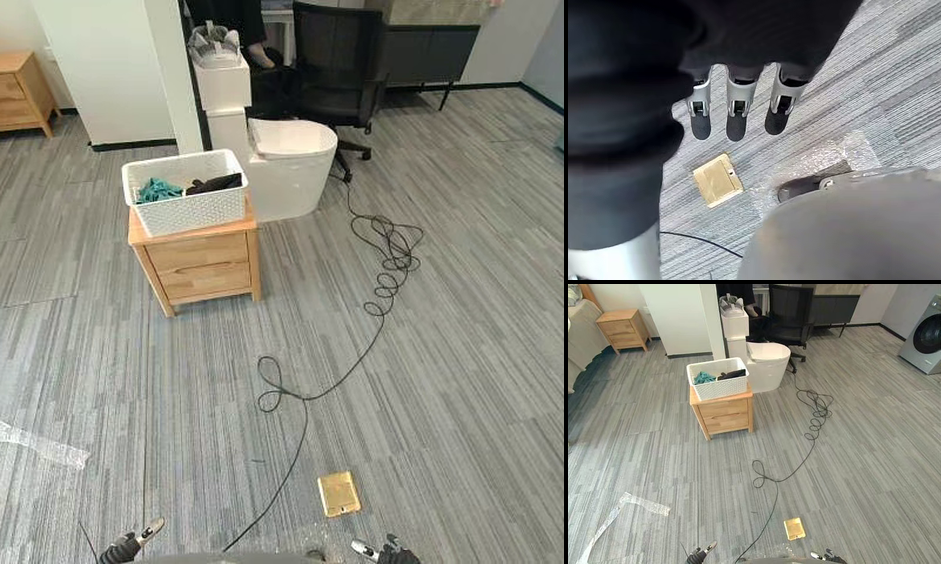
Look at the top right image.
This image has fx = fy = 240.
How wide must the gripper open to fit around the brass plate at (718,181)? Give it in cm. 10.8 cm
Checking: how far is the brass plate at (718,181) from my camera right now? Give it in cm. 63.2 cm
